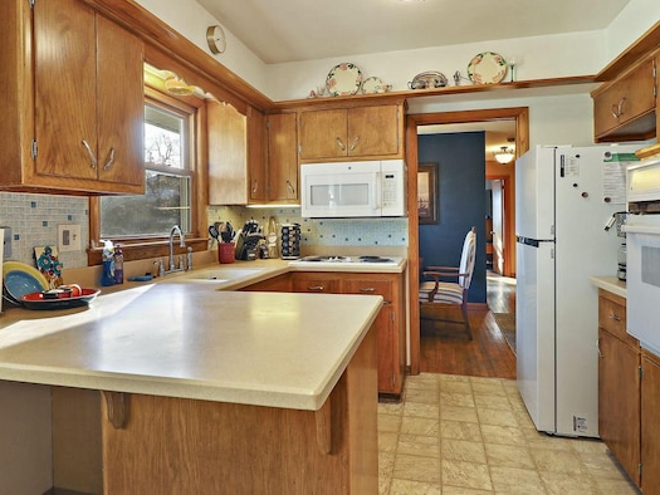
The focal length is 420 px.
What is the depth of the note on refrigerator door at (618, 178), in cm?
224.0
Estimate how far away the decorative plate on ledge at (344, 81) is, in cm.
323.8
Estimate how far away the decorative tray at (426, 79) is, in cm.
308.6
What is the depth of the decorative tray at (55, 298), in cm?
148.0
